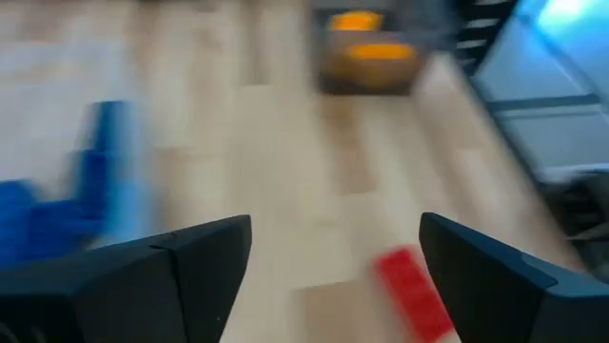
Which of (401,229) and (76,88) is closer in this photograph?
(401,229)

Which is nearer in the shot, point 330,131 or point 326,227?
point 326,227

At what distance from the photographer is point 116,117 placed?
269 millimetres

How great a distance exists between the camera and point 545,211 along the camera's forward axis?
0.889ft

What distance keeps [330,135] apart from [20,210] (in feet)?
0.832

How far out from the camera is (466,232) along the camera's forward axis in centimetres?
8.7

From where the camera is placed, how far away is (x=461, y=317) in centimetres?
8.2

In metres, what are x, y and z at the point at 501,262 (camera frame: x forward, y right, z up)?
(0.068, 0.043, -0.020)

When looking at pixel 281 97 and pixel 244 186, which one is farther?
pixel 281 97

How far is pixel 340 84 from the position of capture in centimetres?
33.7

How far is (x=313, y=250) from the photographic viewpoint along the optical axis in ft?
0.800

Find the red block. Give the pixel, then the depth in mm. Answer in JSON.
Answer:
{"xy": [414, 292], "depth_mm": 218}

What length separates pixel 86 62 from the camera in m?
0.350

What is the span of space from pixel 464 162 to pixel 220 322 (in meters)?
0.281

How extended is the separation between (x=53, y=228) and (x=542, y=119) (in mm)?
1727

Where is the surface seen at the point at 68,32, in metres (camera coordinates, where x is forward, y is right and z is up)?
(0.378, -0.297, 0.175)

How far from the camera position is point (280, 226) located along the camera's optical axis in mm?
254

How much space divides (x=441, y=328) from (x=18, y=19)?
573 millimetres
